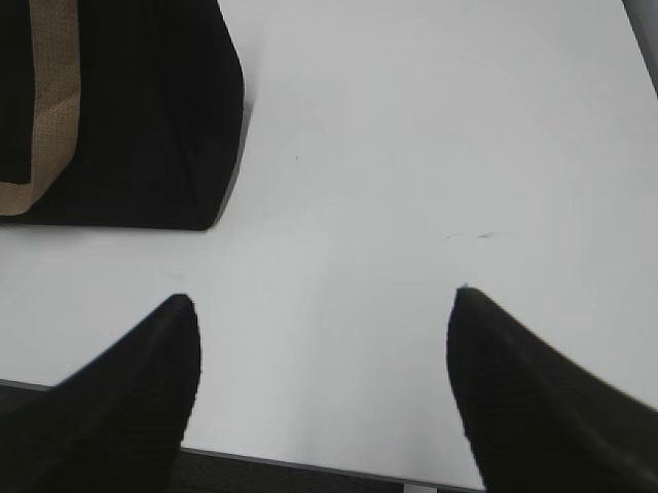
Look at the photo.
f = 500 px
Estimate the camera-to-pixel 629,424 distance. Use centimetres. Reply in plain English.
It's roughly 6.8cm from the lens.
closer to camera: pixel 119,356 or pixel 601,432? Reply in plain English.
Going with pixel 601,432.
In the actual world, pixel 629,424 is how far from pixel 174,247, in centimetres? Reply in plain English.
About 35.6cm apart.
